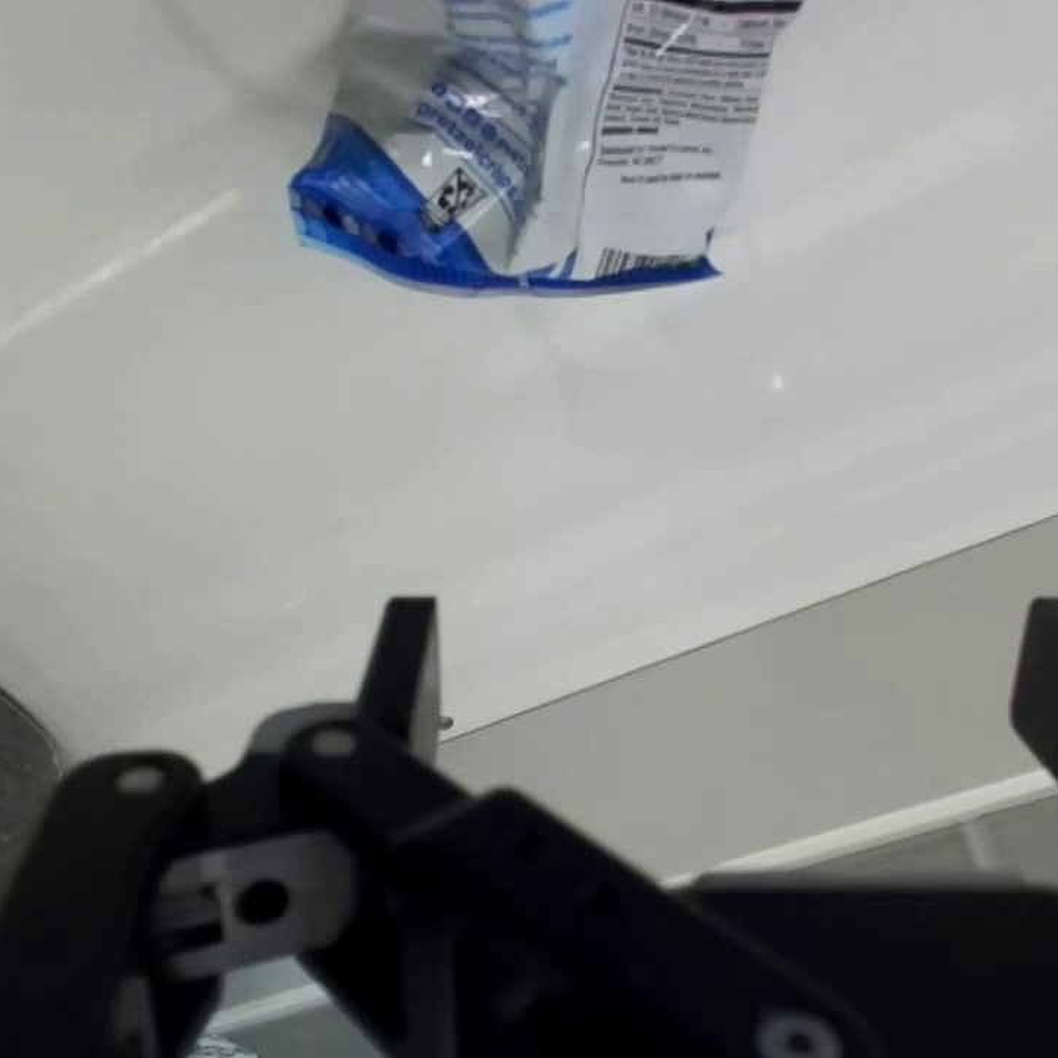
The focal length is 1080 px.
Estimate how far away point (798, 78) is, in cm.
29.2
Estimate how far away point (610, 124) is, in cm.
25.7
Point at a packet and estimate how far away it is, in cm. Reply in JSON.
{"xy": [559, 140], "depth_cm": 25.6}
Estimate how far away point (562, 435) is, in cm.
38.4
